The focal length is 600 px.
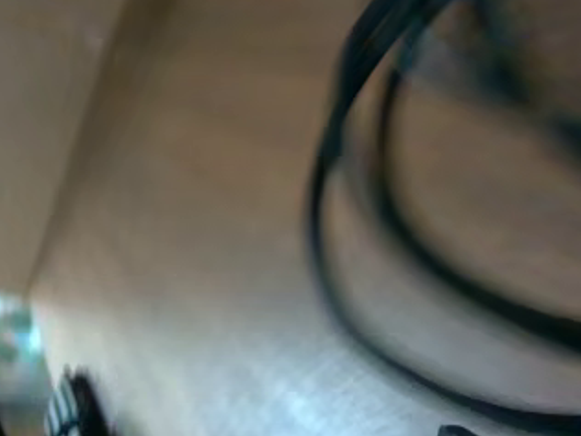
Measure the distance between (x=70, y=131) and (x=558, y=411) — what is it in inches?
29.79

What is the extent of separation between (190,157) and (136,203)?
0.102 meters

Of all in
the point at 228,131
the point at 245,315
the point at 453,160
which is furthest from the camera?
the point at 228,131

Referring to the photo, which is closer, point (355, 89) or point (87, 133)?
point (355, 89)

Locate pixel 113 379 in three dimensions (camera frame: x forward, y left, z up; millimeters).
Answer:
(490, 152, -139)

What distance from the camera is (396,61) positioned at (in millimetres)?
315

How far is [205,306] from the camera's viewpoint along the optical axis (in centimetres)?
39.9

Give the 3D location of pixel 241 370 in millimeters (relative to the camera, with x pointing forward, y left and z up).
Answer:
(345, 29, -89)

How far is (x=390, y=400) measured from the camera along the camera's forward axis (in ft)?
0.840

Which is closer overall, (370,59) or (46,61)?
(370,59)

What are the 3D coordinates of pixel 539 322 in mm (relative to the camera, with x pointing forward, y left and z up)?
(218, -81, -36)

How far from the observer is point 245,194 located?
396 mm

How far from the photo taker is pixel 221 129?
45.0 centimetres

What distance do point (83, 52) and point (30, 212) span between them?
0.240 metres

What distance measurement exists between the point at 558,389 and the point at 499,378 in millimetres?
20

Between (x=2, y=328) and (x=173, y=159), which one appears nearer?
(x=173, y=159)

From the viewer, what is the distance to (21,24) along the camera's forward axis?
0.755 metres

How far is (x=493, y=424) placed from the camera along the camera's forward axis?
0.219 meters

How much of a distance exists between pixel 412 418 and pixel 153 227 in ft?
1.044

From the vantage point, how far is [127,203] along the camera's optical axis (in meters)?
0.575

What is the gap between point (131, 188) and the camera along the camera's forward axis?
22.69 inches

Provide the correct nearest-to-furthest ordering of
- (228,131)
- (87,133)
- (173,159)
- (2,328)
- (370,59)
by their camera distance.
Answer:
(370,59)
(228,131)
(173,159)
(87,133)
(2,328)

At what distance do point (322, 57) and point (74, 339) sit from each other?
0.402m
